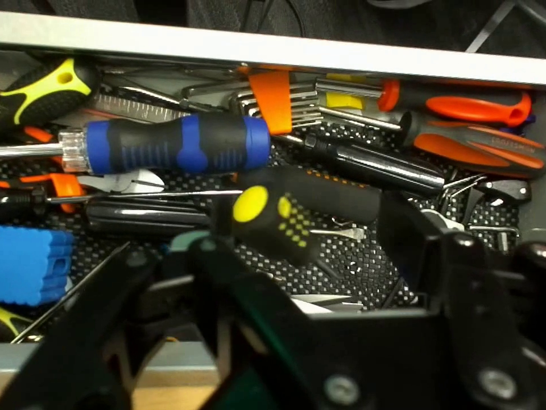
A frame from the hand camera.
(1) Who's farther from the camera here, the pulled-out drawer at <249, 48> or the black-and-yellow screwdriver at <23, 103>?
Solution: pulled-out drawer
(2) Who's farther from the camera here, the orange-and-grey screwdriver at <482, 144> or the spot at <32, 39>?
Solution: orange-and-grey screwdriver at <482, 144>
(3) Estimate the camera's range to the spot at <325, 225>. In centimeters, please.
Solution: 34.3
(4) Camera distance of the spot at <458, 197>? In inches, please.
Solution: 14.6
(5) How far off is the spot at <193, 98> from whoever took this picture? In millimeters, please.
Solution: 336
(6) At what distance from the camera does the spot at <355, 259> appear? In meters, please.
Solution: 0.345
